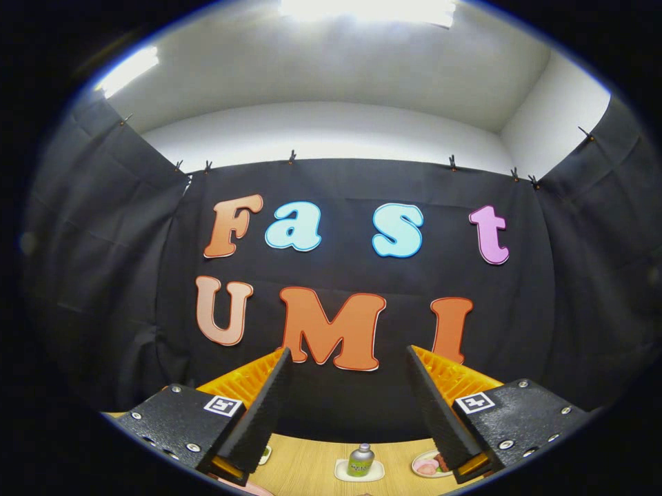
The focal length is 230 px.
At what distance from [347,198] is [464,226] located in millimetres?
480

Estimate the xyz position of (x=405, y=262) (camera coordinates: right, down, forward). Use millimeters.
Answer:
(253, 54, 742)

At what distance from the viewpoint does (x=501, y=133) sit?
5.216 feet

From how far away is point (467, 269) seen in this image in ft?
2.292

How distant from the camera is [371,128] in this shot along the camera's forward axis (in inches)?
61.28

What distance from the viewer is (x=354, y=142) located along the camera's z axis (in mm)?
1494

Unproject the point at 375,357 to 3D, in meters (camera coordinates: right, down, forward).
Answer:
(0.137, 0.404, 0.640)

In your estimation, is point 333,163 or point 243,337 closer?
point 243,337

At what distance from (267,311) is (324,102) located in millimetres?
2072

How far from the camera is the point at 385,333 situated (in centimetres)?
66.4

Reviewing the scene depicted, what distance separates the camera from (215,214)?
95.4 centimetres

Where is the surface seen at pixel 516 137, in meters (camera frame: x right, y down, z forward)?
(1.781, -1.305, 1.379)

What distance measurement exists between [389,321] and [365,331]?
0.089m

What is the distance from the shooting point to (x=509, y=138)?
1481mm

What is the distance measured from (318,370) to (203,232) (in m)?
0.824

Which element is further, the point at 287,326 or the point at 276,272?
the point at 276,272

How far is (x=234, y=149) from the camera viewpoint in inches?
59.35

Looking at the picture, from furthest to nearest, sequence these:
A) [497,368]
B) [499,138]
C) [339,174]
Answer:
[499,138]
[339,174]
[497,368]

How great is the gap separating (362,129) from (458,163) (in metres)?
0.847

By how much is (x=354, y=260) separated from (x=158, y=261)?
0.937 m

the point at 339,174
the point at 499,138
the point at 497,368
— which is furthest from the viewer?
the point at 499,138

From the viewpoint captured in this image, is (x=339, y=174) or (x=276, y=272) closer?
(x=276, y=272)

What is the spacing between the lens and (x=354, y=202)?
86.2 cm
